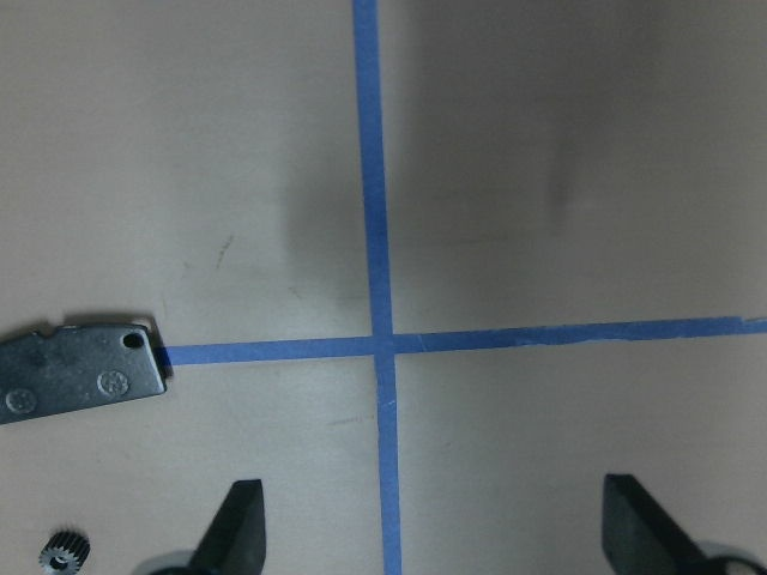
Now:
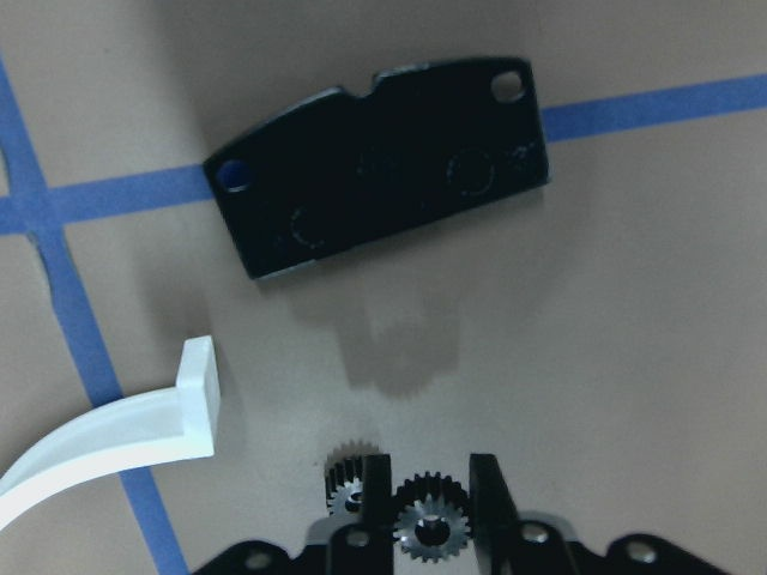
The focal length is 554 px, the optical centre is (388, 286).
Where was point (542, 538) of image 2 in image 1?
on the gripper
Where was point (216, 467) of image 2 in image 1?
out of view
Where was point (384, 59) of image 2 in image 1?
[73, 314]
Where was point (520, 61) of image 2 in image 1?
[142, 326]
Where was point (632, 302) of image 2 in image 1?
[251, 460]
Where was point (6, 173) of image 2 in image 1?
out of view
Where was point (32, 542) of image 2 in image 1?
out of view
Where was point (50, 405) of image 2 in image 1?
out of view
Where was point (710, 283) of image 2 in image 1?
[306, 454]
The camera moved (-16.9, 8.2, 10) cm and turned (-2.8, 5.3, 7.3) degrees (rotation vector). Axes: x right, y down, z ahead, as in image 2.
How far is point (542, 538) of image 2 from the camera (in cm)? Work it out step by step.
In image 1: it moves with the camera, so can't triangulate
Depth ≈ 11.2 cm
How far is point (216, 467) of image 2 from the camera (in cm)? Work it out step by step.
In image 1: out of view, so can't triangulate
Depth ≈ 18.3 cm
